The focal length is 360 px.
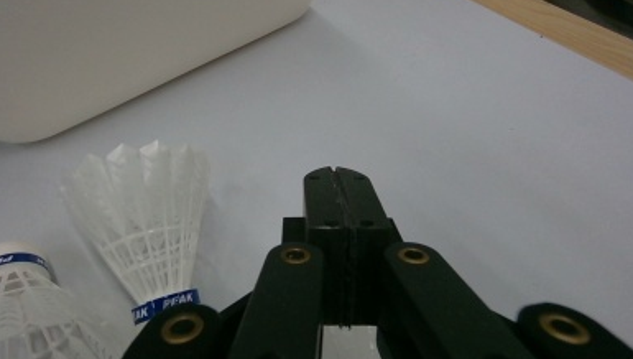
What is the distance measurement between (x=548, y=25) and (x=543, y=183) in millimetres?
207

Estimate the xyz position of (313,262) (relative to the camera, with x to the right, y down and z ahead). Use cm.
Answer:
(-0.1, 1.6, 6.9)

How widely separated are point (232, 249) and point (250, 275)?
1.6 centimetres

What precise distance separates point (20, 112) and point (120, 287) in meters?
0.108

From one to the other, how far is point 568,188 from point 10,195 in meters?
0.302

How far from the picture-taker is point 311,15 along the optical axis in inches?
11.30

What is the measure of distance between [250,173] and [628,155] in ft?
0.732

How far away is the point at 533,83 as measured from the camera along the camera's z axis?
25.1 cm

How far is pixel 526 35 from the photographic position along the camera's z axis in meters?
0.283

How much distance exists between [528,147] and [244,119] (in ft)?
0.567

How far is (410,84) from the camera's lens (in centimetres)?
24.5

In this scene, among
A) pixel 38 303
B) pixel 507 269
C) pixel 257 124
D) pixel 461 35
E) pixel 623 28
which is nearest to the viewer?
pixel 38 303

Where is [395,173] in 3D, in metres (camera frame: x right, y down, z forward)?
(0.044, -0.003, 0.202)

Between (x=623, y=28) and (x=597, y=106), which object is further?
(x=623, y=28)

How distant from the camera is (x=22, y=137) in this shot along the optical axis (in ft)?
0.627

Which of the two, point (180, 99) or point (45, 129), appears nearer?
point (45, 129)

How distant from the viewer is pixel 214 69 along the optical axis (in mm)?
245

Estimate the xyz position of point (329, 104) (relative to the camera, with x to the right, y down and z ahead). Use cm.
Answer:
(0.8, -4.8, 23.1)

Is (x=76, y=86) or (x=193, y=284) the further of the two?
(x=76, y=86)

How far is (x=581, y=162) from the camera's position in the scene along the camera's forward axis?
0.213 metres

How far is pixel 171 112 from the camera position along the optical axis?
22.1 centimetres

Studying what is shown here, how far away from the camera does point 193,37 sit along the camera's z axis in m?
0.217

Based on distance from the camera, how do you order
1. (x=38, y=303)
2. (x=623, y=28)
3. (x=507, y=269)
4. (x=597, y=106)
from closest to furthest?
1. (x=38, y=303)
2. (x=507, y=269)
3. (x=597, y=106)
4. (x=623, y=28)
